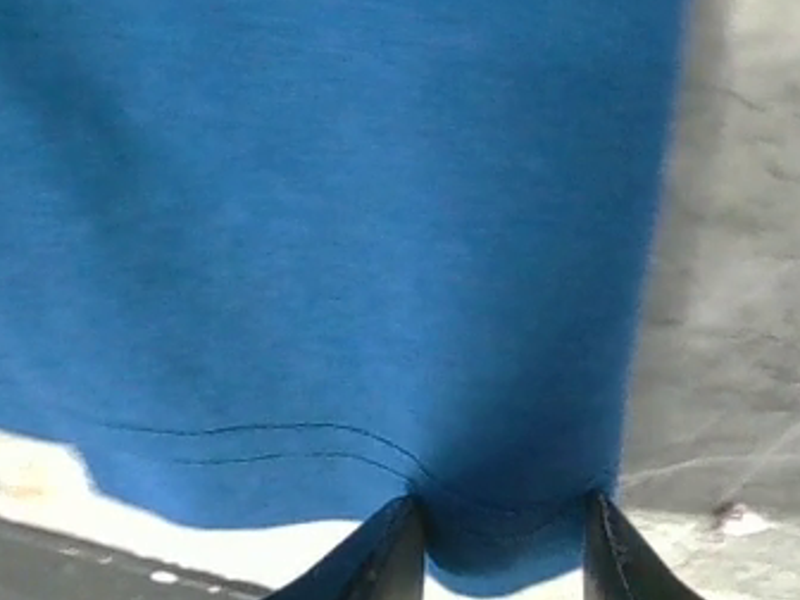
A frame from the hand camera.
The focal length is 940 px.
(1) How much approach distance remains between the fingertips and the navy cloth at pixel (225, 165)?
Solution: 12 millimetres
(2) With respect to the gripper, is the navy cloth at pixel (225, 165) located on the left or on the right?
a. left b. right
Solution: a.
